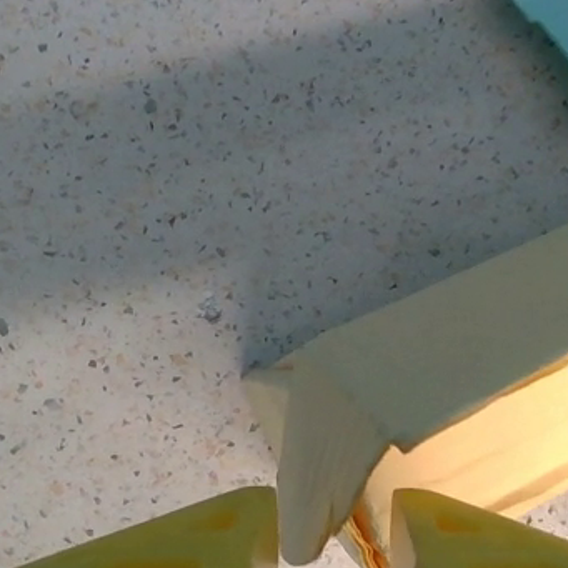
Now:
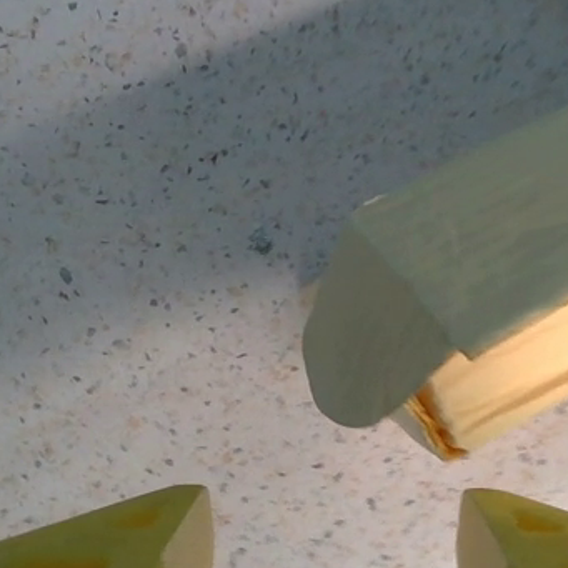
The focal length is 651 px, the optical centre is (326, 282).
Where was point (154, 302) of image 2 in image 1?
[92, 363]
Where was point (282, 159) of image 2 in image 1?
[241, 228]
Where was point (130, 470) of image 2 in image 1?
[47, 538]
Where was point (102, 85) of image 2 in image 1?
[64, 133]
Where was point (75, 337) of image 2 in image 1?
[5, 393]
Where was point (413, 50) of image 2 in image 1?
[384, 133]
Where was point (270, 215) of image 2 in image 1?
[223, 285]
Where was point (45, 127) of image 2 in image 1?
out of view
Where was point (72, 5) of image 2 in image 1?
[42, 47]
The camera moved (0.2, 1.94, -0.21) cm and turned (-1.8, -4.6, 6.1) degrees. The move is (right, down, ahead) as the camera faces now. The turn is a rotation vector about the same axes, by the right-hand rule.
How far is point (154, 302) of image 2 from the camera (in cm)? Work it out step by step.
Match in image 1: (92, 363)
Lens distortion: small
Without the rotation = (92, 363) rotated by (1.8, 4.6, -6.1) degrees = (159, 362)
Shift in y = 362 - 302 = 60 px
Pixels from centre = 362 - 282 = 80 px
Depth = (focal length * move down - pixels from centre * move ahead) / shift = (651 * 1.94 - 80 * (-0.21)) / 60 = (1262.94 - (-16.8)) / 60 = 1279.74 / 60 = 21.3 cm
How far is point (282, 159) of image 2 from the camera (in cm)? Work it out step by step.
Match in image 1: (241, 228)
Lens distortion: small
Without the rotation = (241, 228) rotated by (1.8, 4.6, -6.1) degrees = (287, 214)
Shift in y = 214 - 159 = 55 px
Pixels from centre = 214 - 282 = -68 px
Depth = (focal length * move down - pixels from centre * move ahead) / shift = (651 * 1.94 - (-68) * (-0.21)) / 55 = (1262.94 - 14.28) / 55 = 1248.66 / 55 = 22.7 cm
